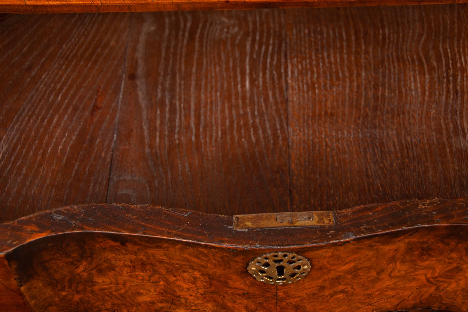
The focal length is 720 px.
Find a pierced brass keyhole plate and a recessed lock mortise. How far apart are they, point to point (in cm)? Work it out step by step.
Pierced brass keyhole plate: pixel (279, 268), depth ≈ 61.2 cm
Recessed lock mortise: pixel (283, 220), depth ≈ 62.5 cm
Gap in the image plane ≈ 4.0 cm
Depth gap = 62.5 - 61.2 = 1.3 cm
Total distance = sqrt(gap in the image plane^2 + depth gap^2) = sqrt(4.0^2 + 1.3^2) = 4.2 cm
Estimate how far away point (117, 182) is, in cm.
79.8
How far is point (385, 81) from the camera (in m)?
0.886
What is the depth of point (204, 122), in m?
0.862
